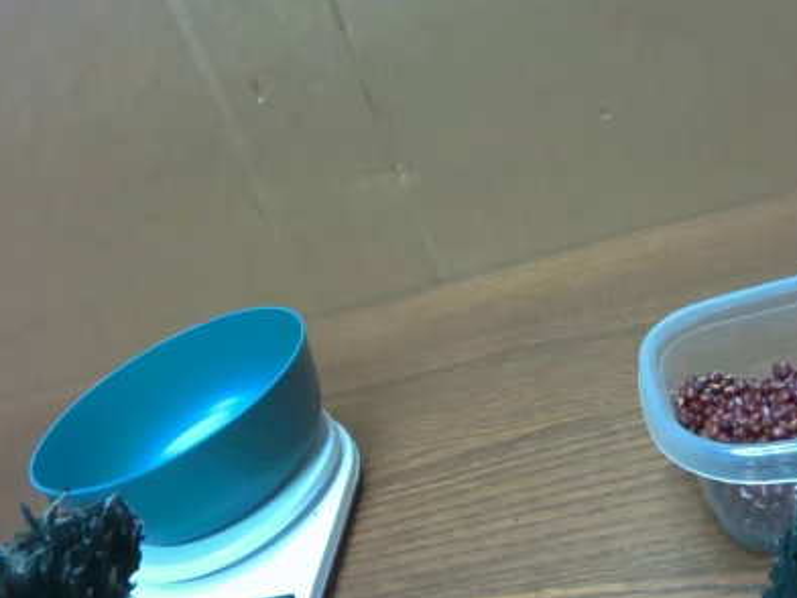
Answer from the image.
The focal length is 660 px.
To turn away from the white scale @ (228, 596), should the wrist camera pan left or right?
right

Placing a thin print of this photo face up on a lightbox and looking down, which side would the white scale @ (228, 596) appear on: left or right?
left

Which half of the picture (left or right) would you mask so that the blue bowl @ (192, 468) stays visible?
right

